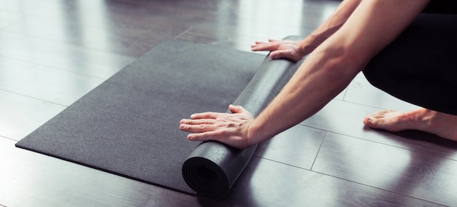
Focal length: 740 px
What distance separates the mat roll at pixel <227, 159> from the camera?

1899 mm, roughly.

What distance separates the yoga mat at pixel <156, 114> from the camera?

2287 mm, roughly.

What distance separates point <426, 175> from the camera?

2056 mm, roughly.

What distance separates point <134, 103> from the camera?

2352 mm, roughly.

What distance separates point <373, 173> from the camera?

2061 mm, roughly.

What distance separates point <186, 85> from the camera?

2487 mm, roughly.

